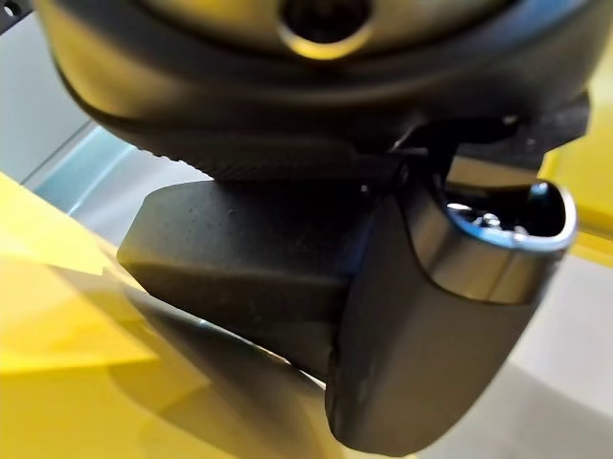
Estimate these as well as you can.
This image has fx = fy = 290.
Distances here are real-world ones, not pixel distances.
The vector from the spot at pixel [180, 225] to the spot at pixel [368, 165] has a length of 62 mm.
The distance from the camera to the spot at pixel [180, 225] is 91 mm.
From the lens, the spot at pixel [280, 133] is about 55 mm away.
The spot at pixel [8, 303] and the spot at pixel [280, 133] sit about 98 mm from each other.
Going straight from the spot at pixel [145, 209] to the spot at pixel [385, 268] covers 83 mm.
